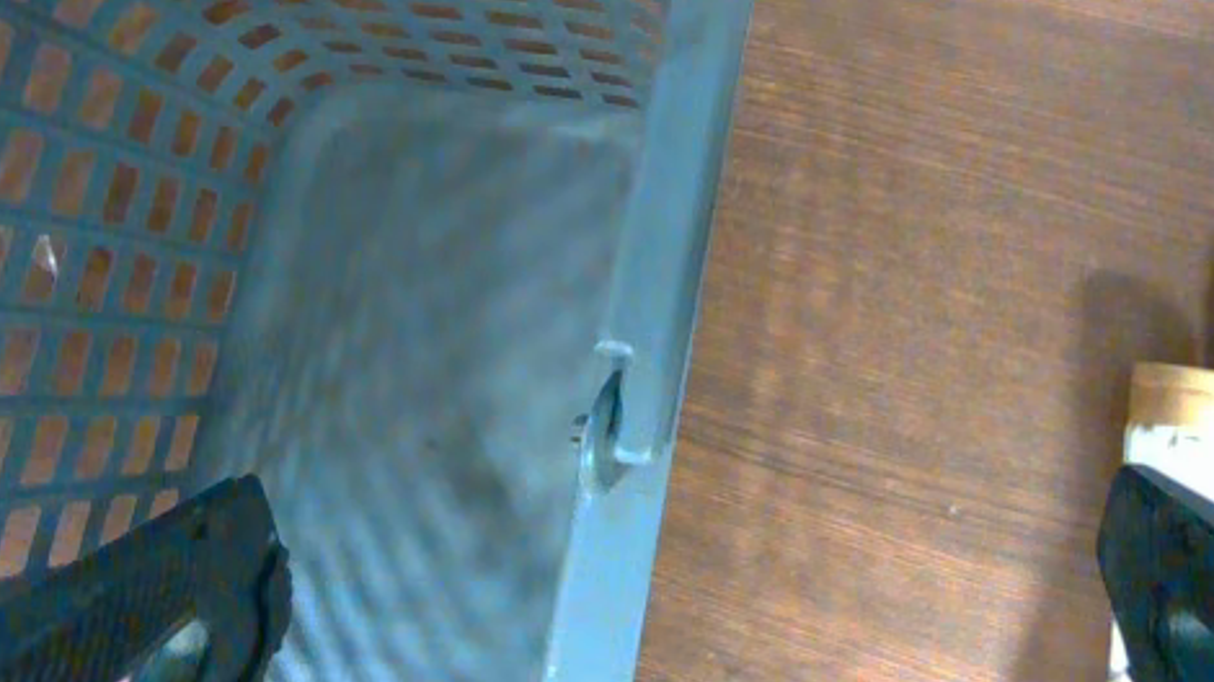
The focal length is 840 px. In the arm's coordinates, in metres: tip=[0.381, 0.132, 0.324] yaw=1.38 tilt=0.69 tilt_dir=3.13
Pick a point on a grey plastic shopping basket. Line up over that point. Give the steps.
Grey plastic shopping basket: at (311, 9)
Going straight down, the gripper lands at: (789, 437)
Error right in the picture: about -0.200 m
Error up in the picture: about 0.180 m
Picture right, in the arm's axes = (cos(yaw), sin(yaw)) = (cos(1.38), sin(1.38)) = (0.190, 0.982)
Picture up, in the arm's axes = (-sin(yaw), cos(yaw)) = (-0.982, 0.190)
Move = error right * picture right + error up * picture up = -0.200 * (0.190, 0.982) + 0.180 * (-0.982, 0.190) = (-0.215, -0.162) m
New position = tip + move = (0.381, 0.132) + (-0.215, -0.162) = (0.166, -0.030) m
Length of the move = sqrt((-0.215)^2 + (-0.162)^2) = 0.269 m
Lined up before the move (within 0.02 m)? 0.269 >= 0.02, so no
